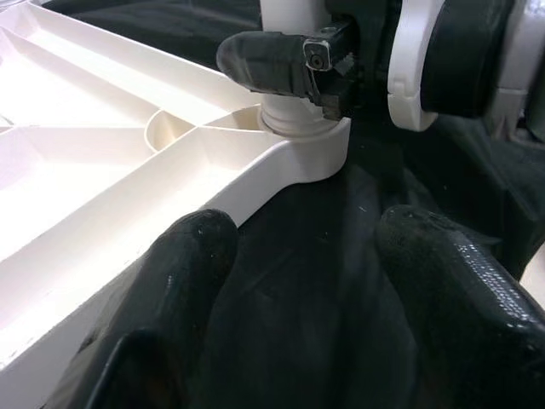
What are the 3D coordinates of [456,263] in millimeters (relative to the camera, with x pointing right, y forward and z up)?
(34, 65, -11)

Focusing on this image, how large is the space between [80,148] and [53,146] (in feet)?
0.065

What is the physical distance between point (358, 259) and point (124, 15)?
1.336 feet

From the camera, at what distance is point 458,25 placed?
0.355 feet

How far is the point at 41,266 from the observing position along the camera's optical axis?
15.2 centimetres

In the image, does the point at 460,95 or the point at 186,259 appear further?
the point at 460,95

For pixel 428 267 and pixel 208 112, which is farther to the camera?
pixel 208 112

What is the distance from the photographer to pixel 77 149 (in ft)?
0.740

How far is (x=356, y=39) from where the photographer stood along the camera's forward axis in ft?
0.432

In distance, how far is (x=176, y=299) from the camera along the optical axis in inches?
2.43

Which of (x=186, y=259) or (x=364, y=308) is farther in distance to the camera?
(x=364, y=308)

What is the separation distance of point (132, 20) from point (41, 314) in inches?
14.26

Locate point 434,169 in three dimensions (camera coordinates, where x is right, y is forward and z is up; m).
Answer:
(0.089, 0.193, 0.019)

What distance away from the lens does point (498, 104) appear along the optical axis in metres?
0.113

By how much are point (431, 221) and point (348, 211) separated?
0.106 metres

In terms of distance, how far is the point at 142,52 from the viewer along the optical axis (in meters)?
0.278

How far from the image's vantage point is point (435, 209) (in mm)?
177

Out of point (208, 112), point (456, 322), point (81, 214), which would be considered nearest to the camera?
point (456, 322)

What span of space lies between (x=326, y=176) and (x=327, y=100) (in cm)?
7.0

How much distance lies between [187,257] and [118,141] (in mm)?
173

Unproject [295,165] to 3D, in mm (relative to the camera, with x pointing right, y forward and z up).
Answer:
(11, 194, 22)

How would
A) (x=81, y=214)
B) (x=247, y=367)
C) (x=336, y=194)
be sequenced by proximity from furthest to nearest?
(x=336, y=194), (x=81, y=214), (x=247, y=367)

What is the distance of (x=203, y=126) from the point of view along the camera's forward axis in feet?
0.647
